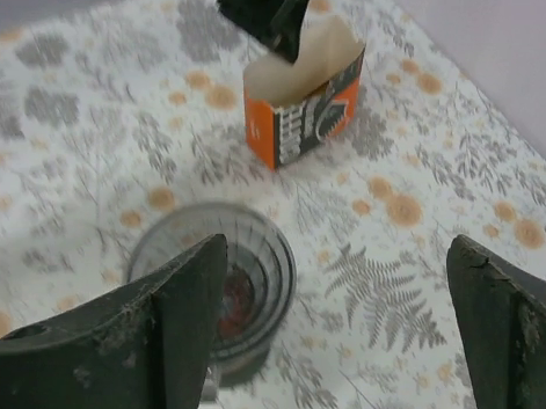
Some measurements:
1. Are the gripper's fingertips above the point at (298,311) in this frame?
Yes.
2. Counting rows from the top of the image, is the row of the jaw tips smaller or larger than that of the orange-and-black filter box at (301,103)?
The row number is larger for the jaw tips.
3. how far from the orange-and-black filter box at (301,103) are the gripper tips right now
Looks like 35.3 cm.
